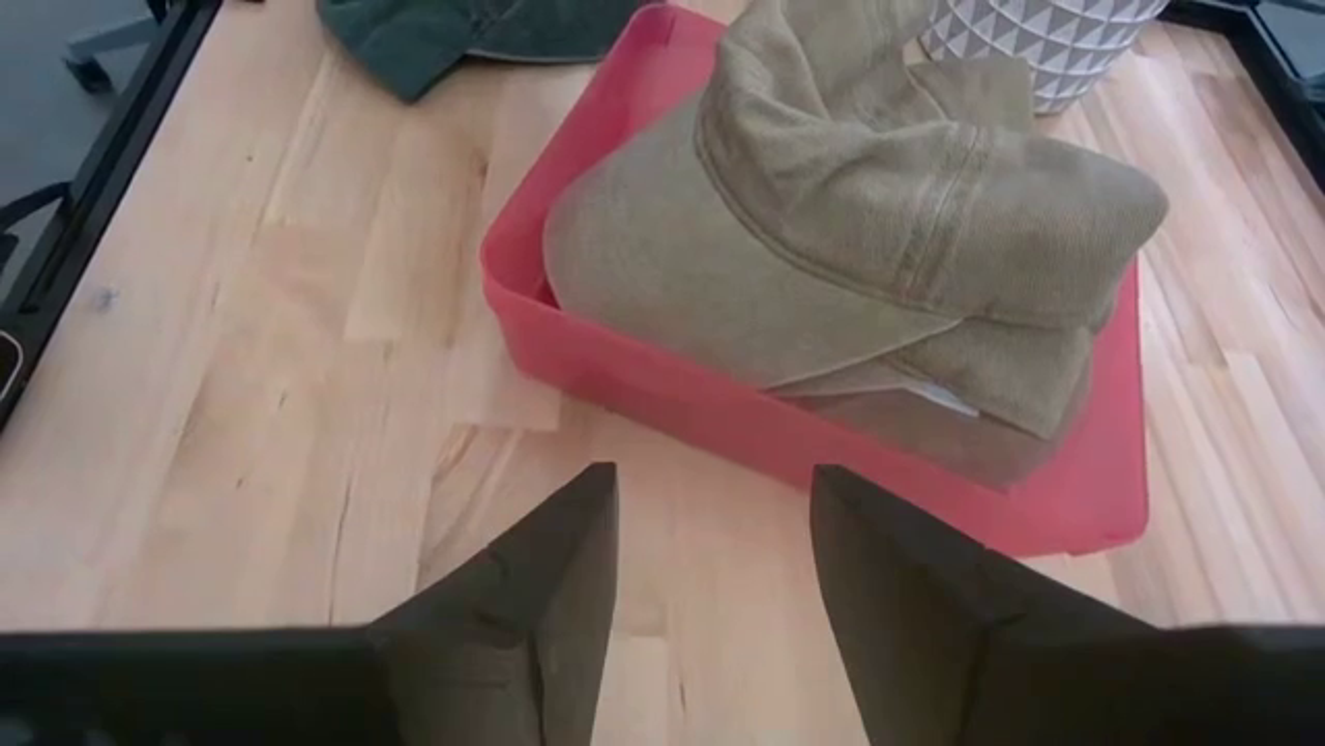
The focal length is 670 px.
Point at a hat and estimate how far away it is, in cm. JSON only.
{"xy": [820, 228], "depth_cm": 21.3}
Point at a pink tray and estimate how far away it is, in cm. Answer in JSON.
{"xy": [767, 442], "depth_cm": 25.9}
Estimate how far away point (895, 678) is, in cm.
7.8
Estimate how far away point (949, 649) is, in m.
0.067
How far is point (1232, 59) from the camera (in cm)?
54.4
